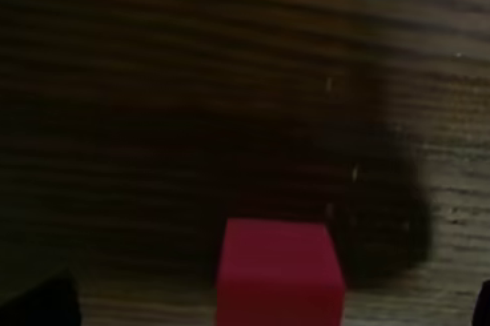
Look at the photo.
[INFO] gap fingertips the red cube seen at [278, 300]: 1.2cm
